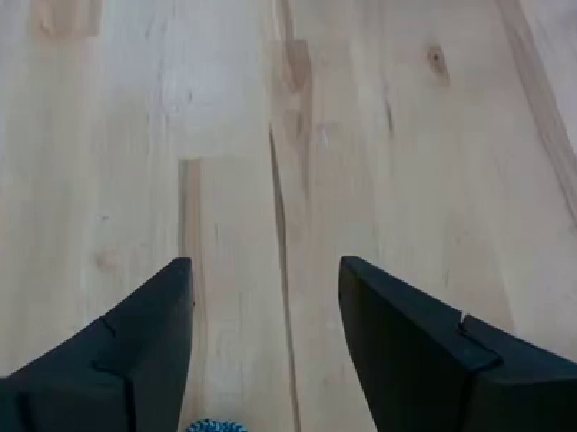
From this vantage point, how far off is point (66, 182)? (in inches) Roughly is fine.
8 inches

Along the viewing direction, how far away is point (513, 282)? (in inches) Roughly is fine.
8 inches

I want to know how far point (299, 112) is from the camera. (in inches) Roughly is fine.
9 inches

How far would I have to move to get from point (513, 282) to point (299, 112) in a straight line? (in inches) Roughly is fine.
5 inches

